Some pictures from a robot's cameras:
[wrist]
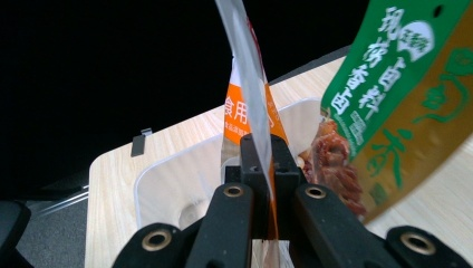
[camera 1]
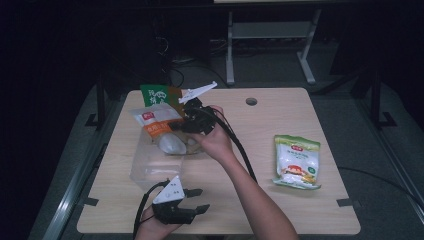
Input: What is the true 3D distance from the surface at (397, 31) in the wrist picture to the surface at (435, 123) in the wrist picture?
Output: 8.8cm
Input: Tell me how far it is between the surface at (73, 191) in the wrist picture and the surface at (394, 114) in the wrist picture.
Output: 141.3cm
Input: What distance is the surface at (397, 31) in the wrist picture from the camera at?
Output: 18.9cm
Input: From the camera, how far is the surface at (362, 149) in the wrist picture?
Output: 20.1cm
